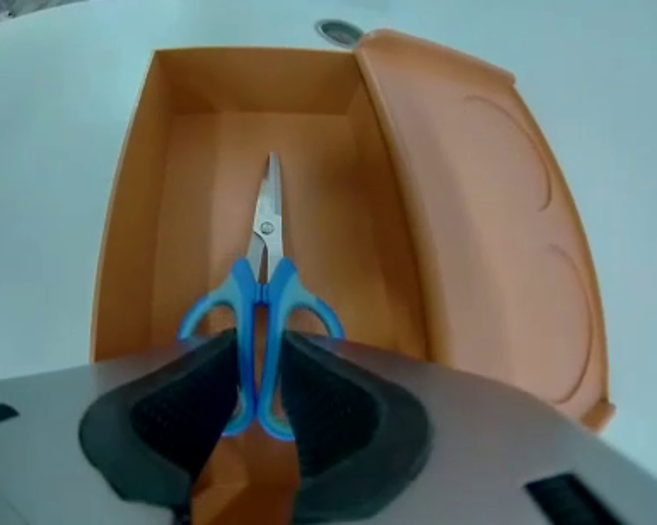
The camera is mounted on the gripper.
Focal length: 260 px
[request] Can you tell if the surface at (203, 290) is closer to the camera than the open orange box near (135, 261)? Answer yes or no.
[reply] no
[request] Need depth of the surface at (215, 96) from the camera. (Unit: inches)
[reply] The distance between the lens and the surface at (215, 96) is 5.4 inches.
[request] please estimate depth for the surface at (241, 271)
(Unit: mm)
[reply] Relative to the camera, the surface at (241, 271) sits at a depth of 115 millimetres.
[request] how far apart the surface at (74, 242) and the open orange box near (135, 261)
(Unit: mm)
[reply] The direct distance between the surface at (74, 242) and the open orange box near (135, 261) works out to 67 millimetres.
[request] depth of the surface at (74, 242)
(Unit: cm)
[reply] The estimated depth of the surface at (74, 242) from the camera is 11.2 centimetres.
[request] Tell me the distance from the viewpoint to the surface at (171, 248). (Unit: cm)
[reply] The surface at (171, 248) is at a depth of 13.0 centimetres.
